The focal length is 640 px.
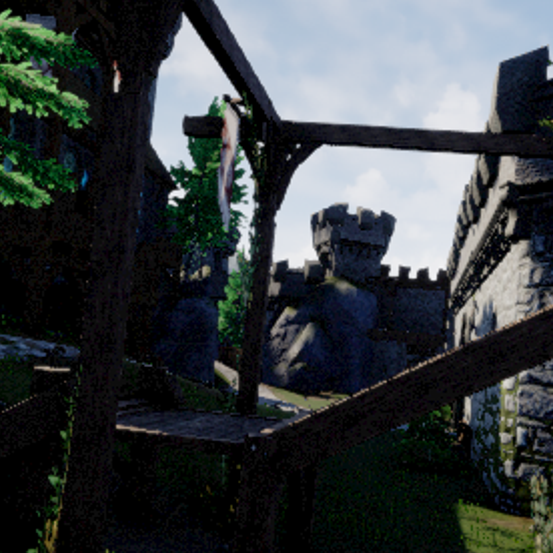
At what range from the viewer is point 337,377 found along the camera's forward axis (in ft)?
178

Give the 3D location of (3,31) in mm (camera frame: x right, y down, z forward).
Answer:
(-1743, -1570, 4570)

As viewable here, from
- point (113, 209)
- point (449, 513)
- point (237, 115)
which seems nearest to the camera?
point (113, 209)

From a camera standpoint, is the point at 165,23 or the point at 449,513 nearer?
the point at 165,23

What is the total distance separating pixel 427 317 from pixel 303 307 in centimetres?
1314

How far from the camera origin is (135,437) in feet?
25.3

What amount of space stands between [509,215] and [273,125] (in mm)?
7978

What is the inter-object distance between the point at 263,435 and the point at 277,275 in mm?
54209

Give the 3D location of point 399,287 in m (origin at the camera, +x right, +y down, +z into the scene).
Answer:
(12.65, 1.29, 63.42)

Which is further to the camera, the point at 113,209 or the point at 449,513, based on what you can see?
the point at 449,513

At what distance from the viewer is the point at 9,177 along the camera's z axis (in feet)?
19.8

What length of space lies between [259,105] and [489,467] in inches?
517

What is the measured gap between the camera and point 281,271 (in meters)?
61.5

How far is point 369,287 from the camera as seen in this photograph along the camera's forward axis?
205ft

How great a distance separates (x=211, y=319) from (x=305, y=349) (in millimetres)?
15634

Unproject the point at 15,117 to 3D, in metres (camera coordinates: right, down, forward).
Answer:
(-11.13, -6.74, 30.08)

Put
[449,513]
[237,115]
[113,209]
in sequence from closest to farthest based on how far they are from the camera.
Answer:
[113,209], [237,115], [449,513]

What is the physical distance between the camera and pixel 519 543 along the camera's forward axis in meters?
12.6

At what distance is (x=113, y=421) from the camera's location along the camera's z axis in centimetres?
648

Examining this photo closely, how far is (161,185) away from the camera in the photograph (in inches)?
1740

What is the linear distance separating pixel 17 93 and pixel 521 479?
14.3 meters

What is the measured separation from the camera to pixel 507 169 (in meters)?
17.8
